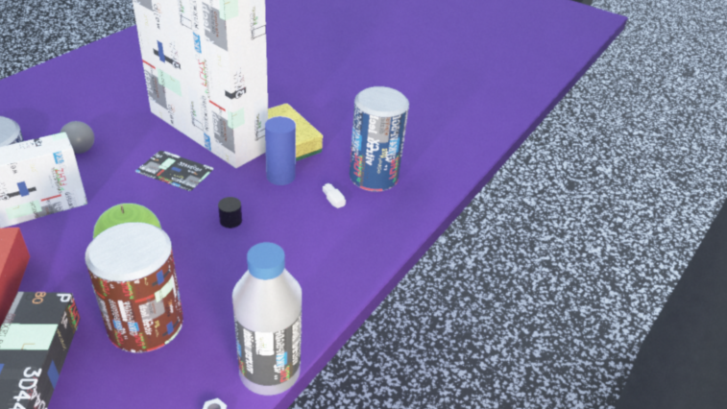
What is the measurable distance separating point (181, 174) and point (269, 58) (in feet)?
1.11

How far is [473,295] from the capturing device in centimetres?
183.1

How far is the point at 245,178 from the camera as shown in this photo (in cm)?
82.7

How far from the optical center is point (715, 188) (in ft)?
7.58

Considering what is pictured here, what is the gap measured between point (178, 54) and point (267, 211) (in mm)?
234

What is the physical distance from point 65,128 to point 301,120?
307mm

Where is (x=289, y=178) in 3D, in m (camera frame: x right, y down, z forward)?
(-0.096, -0.034, 0.820)

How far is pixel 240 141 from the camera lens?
2.695 feet

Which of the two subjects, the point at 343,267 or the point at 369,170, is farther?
the point at 369,170

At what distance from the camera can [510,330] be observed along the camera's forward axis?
174.2 centimetres

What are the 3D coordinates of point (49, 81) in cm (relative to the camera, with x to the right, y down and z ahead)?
(-48.6, -19.1, 97.1)

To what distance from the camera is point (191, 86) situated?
0.82 m

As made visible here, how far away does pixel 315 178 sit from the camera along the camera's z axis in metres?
0.84

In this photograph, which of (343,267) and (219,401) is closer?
(219,401)

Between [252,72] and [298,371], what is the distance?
1.227 feet

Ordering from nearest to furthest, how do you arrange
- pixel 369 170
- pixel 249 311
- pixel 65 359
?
1. pixel 249 311
2. pixel 65 359
3. pixel 369 170

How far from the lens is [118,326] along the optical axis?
0.58 m
